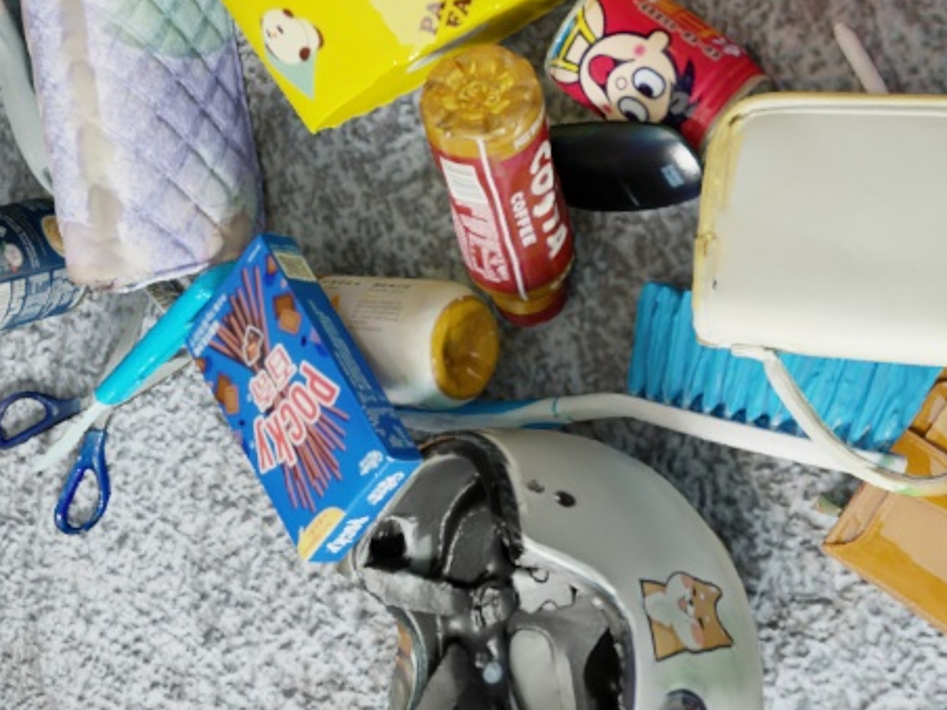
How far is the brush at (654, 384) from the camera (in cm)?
98.5
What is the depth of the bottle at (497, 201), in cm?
94.9
